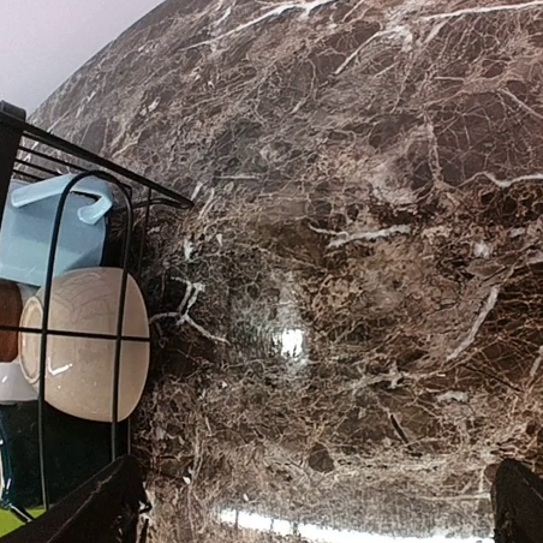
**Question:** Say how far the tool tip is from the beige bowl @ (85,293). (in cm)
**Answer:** About 21.0cm

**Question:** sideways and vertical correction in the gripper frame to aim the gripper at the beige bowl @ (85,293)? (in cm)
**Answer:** Left by 14.9cm and down by 2.2cm

